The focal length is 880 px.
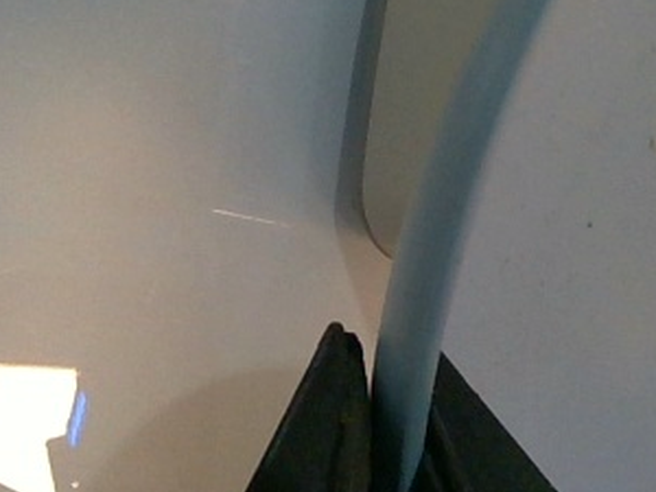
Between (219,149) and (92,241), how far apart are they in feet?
0.245

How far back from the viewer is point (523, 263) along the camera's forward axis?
119 mm

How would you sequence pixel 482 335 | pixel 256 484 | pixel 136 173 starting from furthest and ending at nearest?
1. pixel 136 173
2. pixel 482 335
3. pixel 256 484

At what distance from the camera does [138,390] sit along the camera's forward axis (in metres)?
0.406

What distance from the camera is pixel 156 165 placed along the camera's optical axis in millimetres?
398

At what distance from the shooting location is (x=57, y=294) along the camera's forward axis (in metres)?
0.380

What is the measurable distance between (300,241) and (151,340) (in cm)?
9.0

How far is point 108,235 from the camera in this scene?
38.9cm

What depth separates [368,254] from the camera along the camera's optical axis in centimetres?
47.0

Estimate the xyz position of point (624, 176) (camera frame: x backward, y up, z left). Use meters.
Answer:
(-0.127, 0.010, -0.043)

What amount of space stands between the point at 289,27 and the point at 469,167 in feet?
1.186

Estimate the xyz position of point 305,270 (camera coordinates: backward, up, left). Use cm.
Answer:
(-44.9, -1.2, 1.2)

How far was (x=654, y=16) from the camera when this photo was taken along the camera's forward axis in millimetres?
122

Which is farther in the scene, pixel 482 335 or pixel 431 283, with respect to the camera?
pixel 482 335

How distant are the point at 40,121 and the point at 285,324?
0.521ft

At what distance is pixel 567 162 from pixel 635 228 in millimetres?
19

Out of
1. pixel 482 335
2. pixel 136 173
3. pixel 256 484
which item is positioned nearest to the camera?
pixel 256 484

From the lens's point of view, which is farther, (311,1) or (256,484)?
(311,1)

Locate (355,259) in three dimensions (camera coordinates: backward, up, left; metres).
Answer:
(-0.466, -0.006, -0.014)

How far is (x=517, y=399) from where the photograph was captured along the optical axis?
124 millimetres

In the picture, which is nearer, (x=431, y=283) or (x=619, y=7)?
(x=431, y=283)

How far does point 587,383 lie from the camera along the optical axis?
0.131m

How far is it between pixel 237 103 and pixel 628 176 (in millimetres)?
309
